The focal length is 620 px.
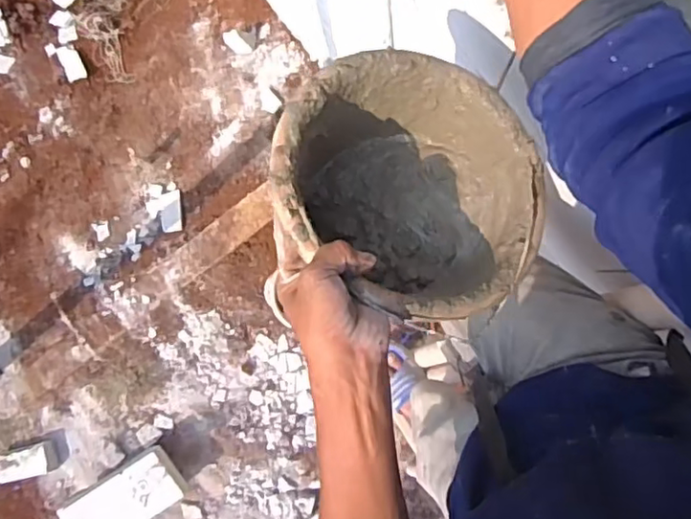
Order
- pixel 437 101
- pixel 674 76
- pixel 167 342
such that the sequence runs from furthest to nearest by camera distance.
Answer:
pixel 167 342, pixel 437 101, pixel 674 76

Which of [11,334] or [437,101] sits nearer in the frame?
[437,101]

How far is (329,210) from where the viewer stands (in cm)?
65.3

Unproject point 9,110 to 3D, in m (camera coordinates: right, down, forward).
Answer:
(-1.307, -0.578, 2.399)

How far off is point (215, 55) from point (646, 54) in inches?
88.95

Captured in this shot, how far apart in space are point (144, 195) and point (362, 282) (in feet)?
6.63

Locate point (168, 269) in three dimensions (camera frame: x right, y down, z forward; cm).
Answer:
(-63.5, 3.6, 222.1)

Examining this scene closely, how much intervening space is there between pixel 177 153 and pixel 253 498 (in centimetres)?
134.6

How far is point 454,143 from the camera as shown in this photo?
63.5cm

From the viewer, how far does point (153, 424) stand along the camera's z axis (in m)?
2.28

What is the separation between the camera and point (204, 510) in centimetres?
234.1

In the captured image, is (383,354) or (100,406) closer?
(383,354)

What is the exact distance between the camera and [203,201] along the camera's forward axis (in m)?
2.37

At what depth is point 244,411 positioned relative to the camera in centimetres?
230.5

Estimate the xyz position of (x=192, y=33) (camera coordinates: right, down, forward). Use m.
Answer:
(-0.604, -0.896, 2.445)

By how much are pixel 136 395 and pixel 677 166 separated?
2.26m

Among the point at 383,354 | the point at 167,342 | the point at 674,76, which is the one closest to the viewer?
the point at 674,76

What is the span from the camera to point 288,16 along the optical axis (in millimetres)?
2247

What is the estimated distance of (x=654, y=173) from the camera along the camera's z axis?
30.2 centimetres

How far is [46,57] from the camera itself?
2443 millimetres

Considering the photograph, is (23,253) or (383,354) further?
(23,253)

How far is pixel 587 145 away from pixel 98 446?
2315 mm

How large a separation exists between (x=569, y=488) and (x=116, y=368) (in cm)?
214.5
